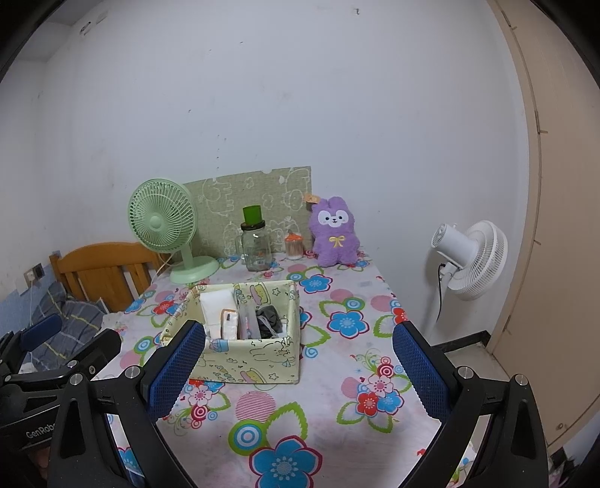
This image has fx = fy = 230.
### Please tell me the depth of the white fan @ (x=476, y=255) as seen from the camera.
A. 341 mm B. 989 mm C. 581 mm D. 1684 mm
C.

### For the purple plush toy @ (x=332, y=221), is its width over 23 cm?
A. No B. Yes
A.

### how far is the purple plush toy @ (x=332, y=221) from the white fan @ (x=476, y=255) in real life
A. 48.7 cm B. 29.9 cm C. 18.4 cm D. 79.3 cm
A.

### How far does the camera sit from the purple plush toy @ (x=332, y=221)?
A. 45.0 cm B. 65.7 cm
B.

